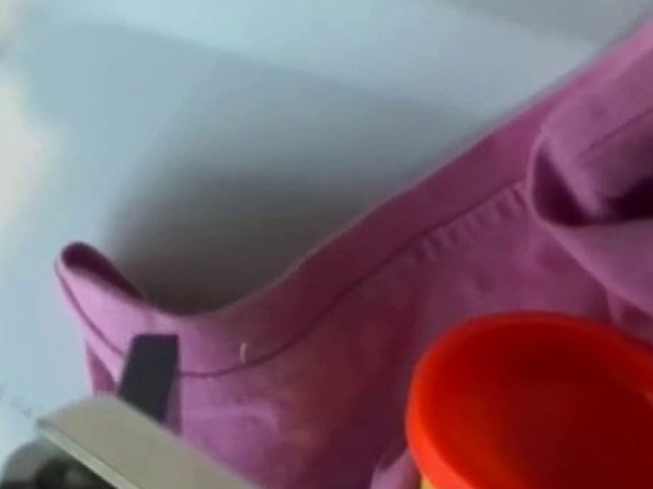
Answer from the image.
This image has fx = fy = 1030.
Please determine whether pixel 584,26 is closer to the camera than pixel 164,436. no
Estimate how far from the lens pixel 353,322 is. 7.7 inches
Say how far pixel 353,322 is from pixel 164,436. 3.4 inches
What's the camera depth reading for pixel 217,135? 8.1 inches
From the camera, how far is pixel 263,17? 7.7 inches
How far is pixel 114,199 from where the picture was taken? 8.4 inches
Pixel 310,457 is how far from the camera? 7.8 inches
How much is the distance from pixel 310,457 to pixel 217,135? 2.6 inches
